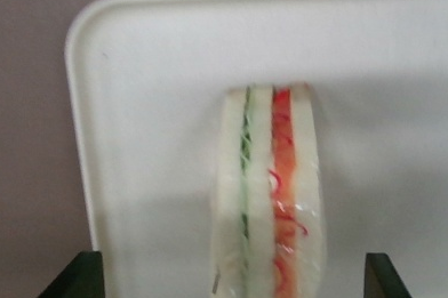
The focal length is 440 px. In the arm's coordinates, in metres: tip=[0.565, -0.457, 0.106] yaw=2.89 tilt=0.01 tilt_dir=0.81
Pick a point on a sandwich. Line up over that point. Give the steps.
Sandwich: at (268, 232)
Going straight down, the gripper lands at: (242, 222)
Error right in the image ≈ 0.011 m
Error up in the image ≈ -0.003 m
Image right, in the arm's axes = (cos(yaw), sin(yaw)) = (cos(2.89), sin(2.89)) = (-0.969, 0.249)
Image up, in the arm's axes = (-sin(yaw), cos(yaw)) = (-0.249, -0.969)
Move = error right · image right + error up · image up = 0.011 · (-0.969, 0.249) + (-0.003) · (-0.249, -0.969) = (-0.010, 0.006) m
Goal = tip + move = (0.565, -0.457) + (-0.010, 0.006) = (0.555, -0.451) m
Length of the move = √((-0.010)² + 0.006²) = 0.012 m
Lined up before the move (within 0.02 m)? 0.012 < 0.02, so yes
